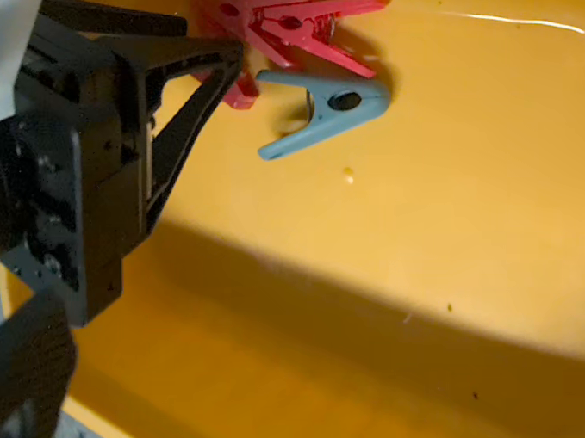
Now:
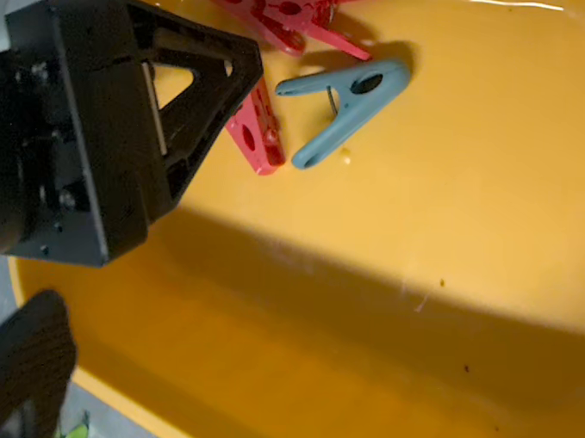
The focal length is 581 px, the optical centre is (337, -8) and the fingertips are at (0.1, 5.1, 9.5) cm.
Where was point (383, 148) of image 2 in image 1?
[382, 164]
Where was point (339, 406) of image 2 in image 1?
[340, 435]
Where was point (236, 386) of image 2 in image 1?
[232, 414]
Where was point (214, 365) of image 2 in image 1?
[209, 391]
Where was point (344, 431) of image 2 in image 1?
out of view
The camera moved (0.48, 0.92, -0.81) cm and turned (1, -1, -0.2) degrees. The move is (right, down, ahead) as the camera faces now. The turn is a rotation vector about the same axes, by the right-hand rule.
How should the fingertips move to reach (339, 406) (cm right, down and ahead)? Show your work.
Match in image 1: (340, 435)
Lens distortion: small
Corrected for the turn = (340, 435) rotated by (-1, 1, 0.2) degrees = (349, 451)
Shift in y = 451 - 406 = 45 px
Pixels from centre = 451 - (-8) = 459 px
Depth = (focal length * move down - pixels from centre * move ahead) / shift = (581 * 0.92 - 459 * (-0.81)) / 45 = (534.52 - (-371.79)) / 45 = 906.31 / 45 = 20.1 cm
Right of the camera ~ 0.0 cm
Down from the camera ~ 13.4 cm
Offset = (right, down, depth) - fingertips = (0.0, 13.4, 20.1) - (0.1, 5.1, 9.5) = (-0.1, 8.3, 10.6) cm
Between the fingers? no
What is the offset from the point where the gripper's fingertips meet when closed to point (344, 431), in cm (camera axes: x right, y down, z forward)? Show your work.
Match in image 1: out of view, so can't triangulate
Depth by eye ~ 18.3 cm
Right of the camera ~ 0.2 cm
Down from the camera ~ 13.0 cm
Offset = (right, down, depth) - fingertips = (0.2, 13.0, 18.3) - (0.1, 5.1, 9.5) = (0.1, 7.9, 8.8) cm
Between the fingers? no
